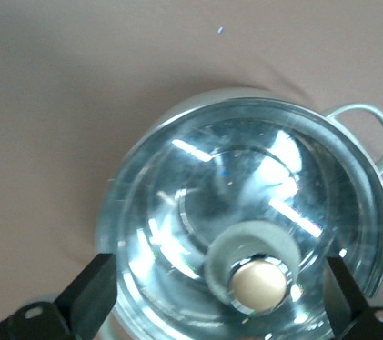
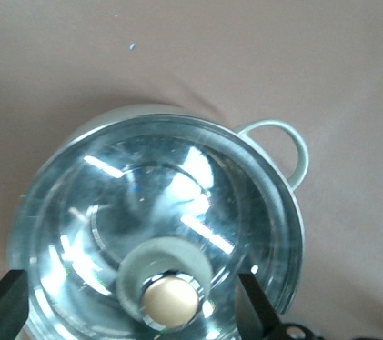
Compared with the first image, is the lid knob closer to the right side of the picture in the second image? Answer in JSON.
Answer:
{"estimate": "no"}
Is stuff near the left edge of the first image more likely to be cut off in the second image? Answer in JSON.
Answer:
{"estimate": "yes"}
